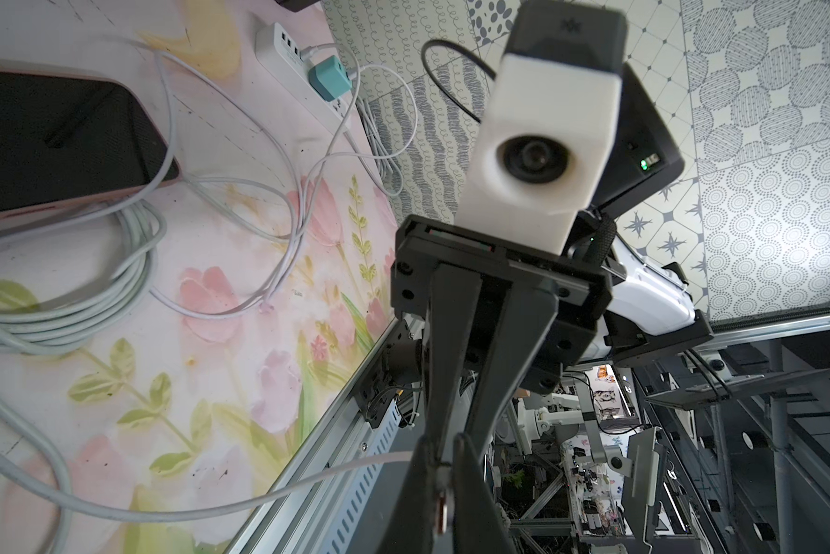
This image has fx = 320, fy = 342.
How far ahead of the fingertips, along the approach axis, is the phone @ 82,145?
approximately 15.6 centimeters
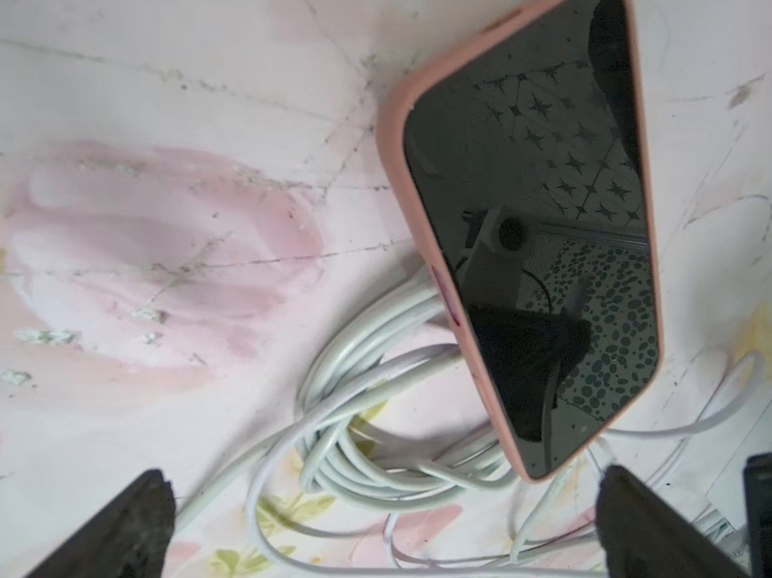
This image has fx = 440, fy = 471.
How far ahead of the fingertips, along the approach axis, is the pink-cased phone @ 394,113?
approximately 3.4 centimeters
